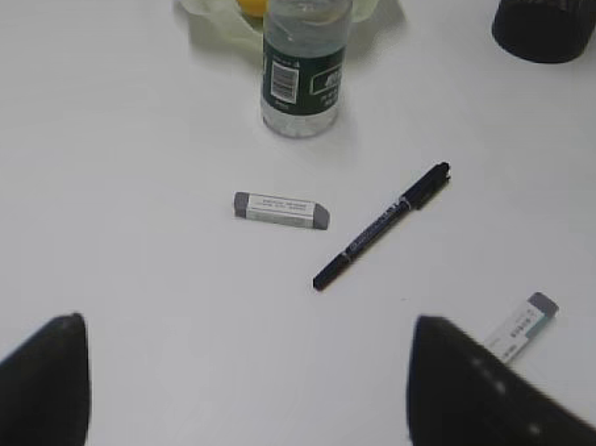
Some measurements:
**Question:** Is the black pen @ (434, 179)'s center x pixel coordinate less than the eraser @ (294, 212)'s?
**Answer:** No

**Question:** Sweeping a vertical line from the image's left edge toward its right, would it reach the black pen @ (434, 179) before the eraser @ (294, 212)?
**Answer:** No

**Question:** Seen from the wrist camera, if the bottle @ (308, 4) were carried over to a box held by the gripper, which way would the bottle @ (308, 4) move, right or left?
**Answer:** Left

